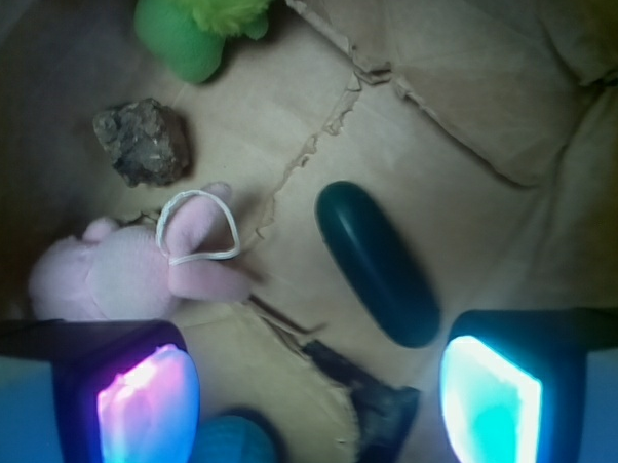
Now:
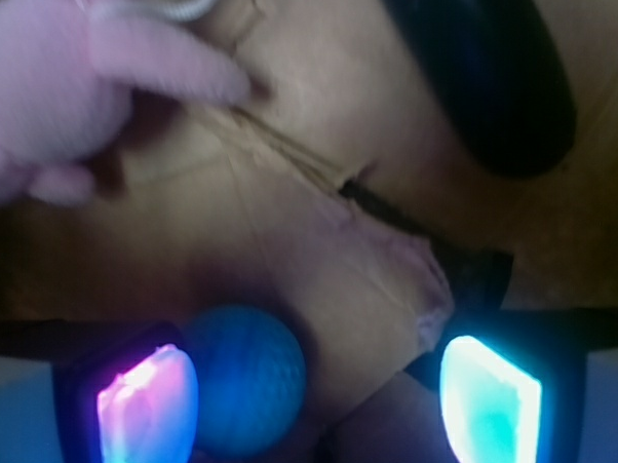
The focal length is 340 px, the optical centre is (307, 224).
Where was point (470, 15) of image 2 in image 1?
[369, 265]
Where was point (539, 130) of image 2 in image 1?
[415, 324]
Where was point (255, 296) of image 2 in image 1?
[245, 409]
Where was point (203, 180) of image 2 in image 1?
[218, 330]
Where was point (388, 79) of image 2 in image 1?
[334, 279]
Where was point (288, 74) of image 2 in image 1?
[275, 272]
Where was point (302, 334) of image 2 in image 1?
[276, 439]
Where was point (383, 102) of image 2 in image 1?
[331, 292]
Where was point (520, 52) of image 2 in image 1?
[400, 283]
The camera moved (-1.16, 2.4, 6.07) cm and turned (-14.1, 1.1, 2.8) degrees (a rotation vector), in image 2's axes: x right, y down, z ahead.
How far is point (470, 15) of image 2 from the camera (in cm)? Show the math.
Match in image 1: (369, 265)
Lens distortion: too large to triangulate
Depth by eye ~ 6.3 cm
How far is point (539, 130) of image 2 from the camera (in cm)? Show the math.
Match in image 1: (415, 324)
Lens distortion: too large to triangulate
Depth by eye ~ 7.1 cm
